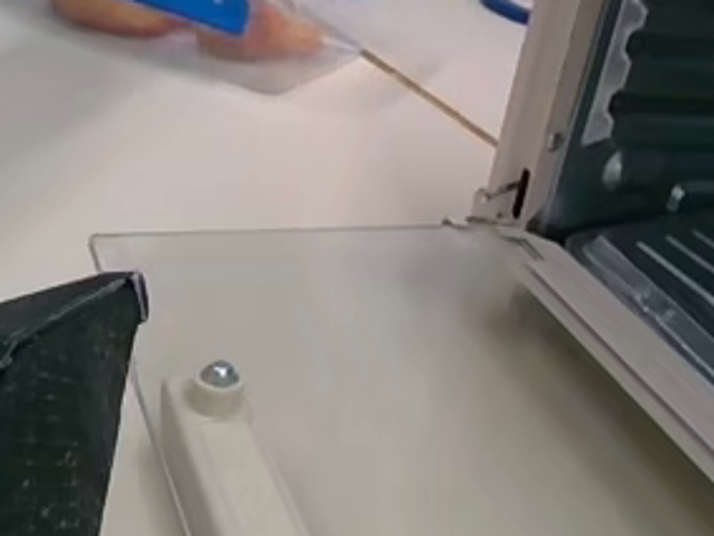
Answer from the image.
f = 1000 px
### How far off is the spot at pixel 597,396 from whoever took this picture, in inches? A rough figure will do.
13 in

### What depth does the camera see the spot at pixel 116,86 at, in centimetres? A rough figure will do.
50 cm

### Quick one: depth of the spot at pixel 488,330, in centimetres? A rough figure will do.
35 cm

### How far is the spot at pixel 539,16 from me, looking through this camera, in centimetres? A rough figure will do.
33 cm

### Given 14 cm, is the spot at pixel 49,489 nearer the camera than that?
yes

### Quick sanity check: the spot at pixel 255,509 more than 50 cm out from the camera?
no

